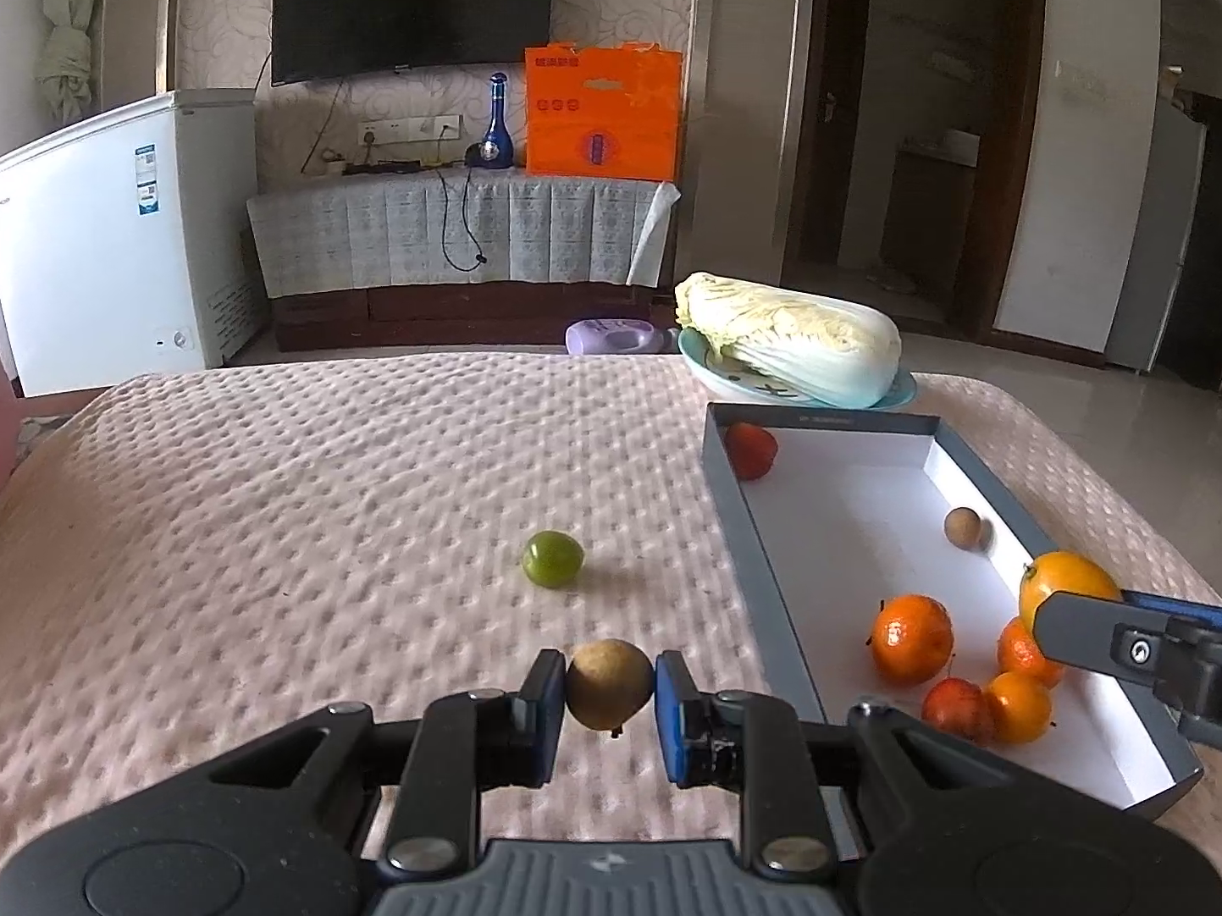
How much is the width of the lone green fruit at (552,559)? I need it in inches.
1.1 in
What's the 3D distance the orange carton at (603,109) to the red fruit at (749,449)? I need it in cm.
Just about 145.7 cm.
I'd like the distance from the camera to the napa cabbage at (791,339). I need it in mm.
Somewhere near 466 mm.
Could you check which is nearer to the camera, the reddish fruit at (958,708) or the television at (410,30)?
I'd say the reddish fruit.
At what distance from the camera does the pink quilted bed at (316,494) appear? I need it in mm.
Roughly 358 mm from the viewpoint.
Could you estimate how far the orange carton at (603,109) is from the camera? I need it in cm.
Somewhere near 140.7 cm.
